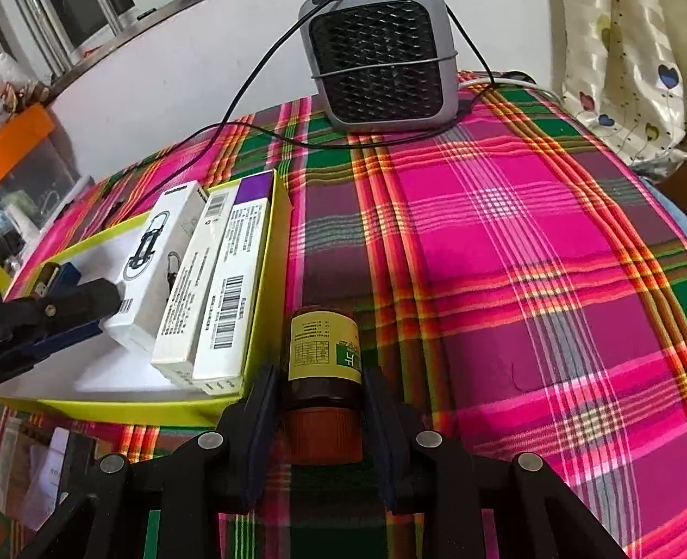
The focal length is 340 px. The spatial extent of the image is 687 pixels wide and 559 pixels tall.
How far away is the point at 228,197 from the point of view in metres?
0.20

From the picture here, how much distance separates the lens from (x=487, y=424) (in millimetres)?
113

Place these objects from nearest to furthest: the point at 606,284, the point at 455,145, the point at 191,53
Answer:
1. the point at 606,284
2. the point at 455,145
3. the point at 191,53

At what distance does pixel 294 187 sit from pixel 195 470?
21.5cm

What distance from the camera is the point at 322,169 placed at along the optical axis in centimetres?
25.7

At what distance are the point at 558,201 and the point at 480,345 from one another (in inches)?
4.63

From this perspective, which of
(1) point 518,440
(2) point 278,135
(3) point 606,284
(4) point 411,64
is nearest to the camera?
(1) point 518,440

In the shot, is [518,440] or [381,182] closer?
[518,440]

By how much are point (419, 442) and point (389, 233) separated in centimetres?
13.1

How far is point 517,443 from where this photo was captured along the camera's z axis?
10.5 cm

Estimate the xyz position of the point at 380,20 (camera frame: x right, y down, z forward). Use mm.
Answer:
(30, -186, 189)

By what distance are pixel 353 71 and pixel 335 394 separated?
235 millimetres

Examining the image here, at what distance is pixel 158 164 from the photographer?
15.20 inches

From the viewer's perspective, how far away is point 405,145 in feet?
0.83

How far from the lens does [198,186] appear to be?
0.655 feet

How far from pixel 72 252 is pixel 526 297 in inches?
13.98

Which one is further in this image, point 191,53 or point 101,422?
point 191,53

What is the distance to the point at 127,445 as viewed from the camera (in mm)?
138

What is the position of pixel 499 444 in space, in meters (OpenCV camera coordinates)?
(0.060, 0.062, 0.106)

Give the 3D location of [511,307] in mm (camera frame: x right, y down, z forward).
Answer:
(78, 13, 142)

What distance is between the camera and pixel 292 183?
9.82 inches

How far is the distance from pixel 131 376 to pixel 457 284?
189mm
